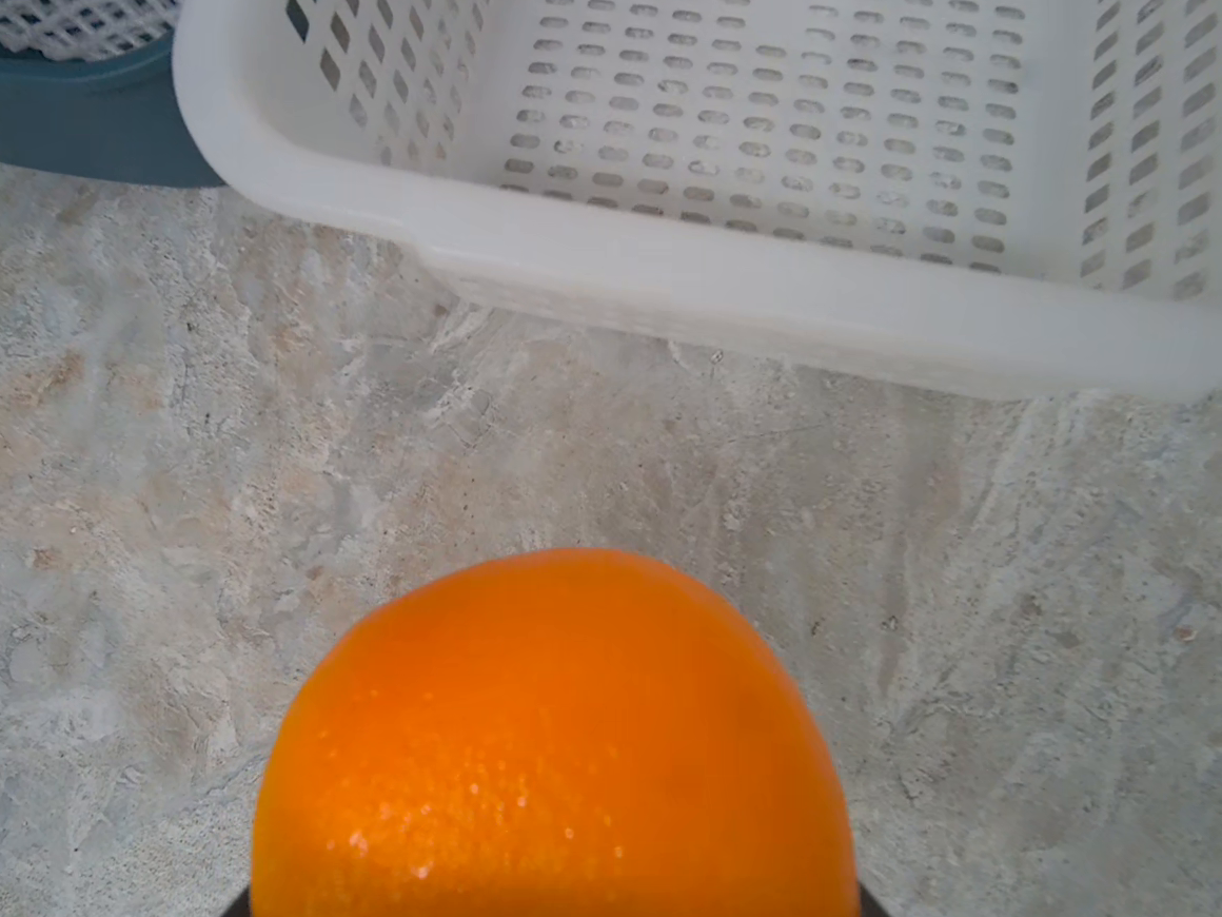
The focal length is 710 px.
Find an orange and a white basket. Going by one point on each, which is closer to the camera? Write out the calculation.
Orange: at (553, 828), depth ~ 6.6 cm
White basket: at (1193, 74), depth ~ 19.5 cm
Comparison: 6.6 < 19.5
Answer: orange
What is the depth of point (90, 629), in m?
0.233
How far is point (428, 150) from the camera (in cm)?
22.5
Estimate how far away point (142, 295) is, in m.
0.258
